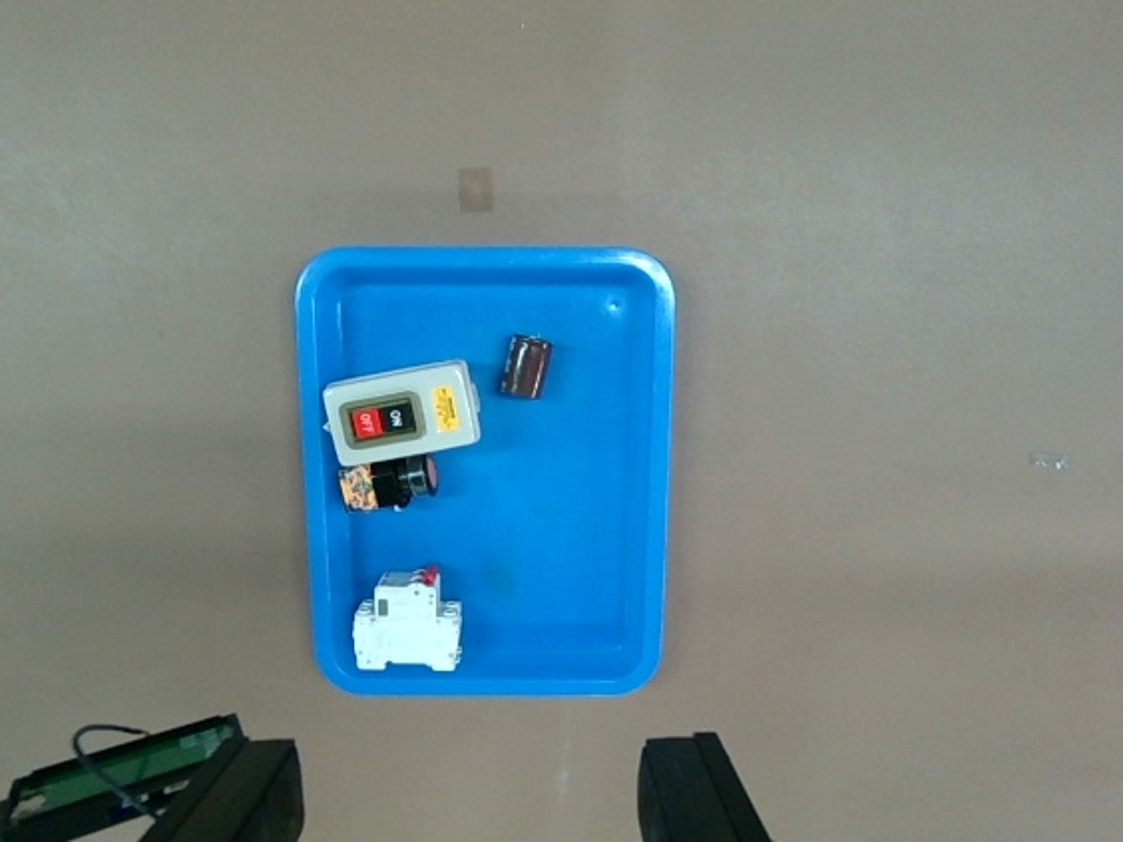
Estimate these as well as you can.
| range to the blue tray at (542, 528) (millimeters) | 596 |
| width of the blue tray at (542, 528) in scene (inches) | 10 |
